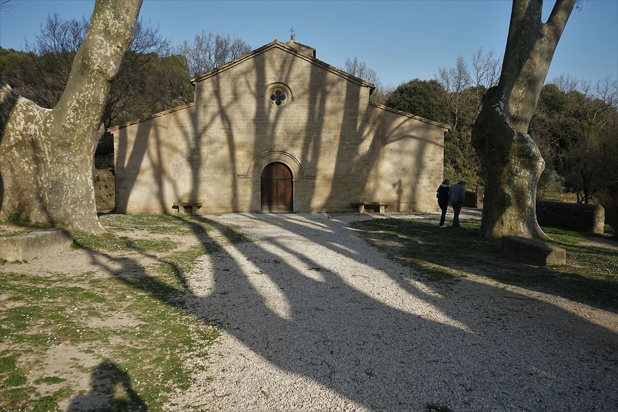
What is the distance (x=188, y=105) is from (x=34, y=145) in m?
9.58

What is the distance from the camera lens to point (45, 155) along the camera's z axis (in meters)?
8.78

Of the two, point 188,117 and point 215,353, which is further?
point 188,117

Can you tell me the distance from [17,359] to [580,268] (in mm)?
8269

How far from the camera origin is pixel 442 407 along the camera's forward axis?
9.71 feet

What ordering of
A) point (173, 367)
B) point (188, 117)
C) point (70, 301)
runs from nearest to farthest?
point (173, 367), point (70, 301), point (188, 117)

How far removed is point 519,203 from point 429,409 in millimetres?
7720

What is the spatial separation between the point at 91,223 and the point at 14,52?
34100 millimetres

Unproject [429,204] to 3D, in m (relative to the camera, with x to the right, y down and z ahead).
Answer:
(5.69, -0.06, 18.72)

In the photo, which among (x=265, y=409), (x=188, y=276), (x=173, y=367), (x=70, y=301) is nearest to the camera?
(x=265, y=409)

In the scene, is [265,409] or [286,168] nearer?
[265,409]

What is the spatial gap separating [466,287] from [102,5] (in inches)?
370

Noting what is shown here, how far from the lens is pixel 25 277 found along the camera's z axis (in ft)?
19.2

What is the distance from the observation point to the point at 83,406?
283 centimetres

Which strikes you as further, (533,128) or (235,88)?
(533,128)

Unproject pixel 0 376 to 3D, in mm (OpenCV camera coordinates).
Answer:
(-2435, 1345, 3133)

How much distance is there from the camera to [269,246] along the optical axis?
9.90 meters

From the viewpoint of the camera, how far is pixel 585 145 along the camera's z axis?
2167 centimetres

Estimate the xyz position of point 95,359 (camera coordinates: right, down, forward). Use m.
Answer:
(-1.90, 1.37, 3.54)

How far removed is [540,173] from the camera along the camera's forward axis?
949 centimetres

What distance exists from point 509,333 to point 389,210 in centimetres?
1444

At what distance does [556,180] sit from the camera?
26359mm

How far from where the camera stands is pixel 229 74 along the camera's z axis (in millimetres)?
18047
